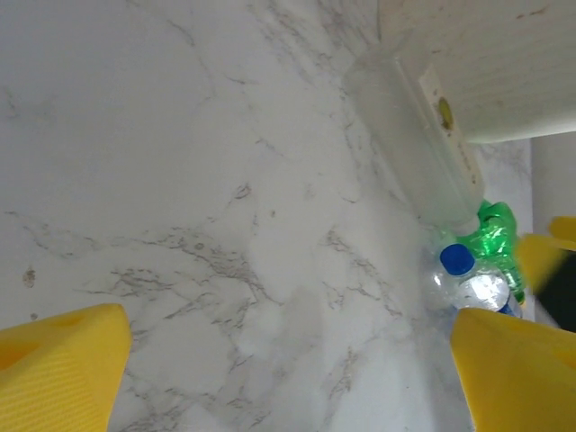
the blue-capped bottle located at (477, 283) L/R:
Right.
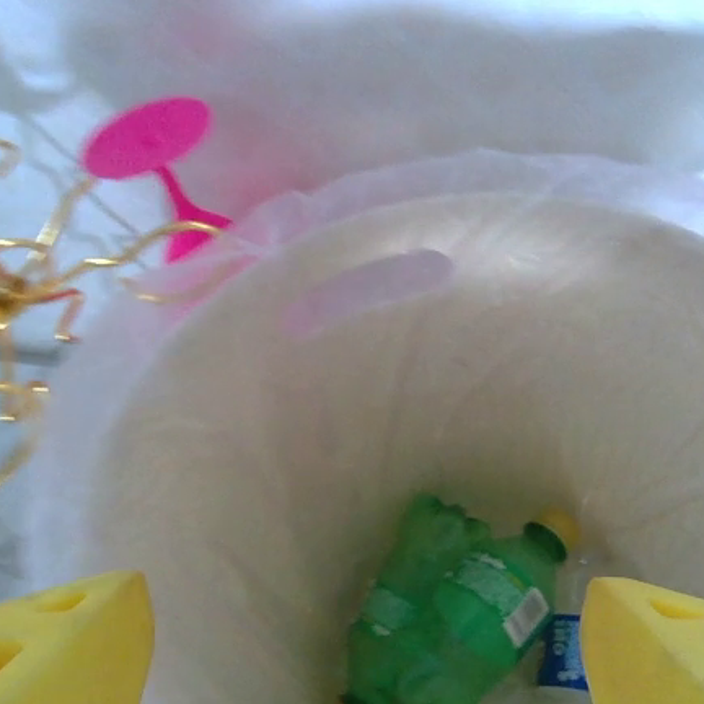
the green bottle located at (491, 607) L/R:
Right.
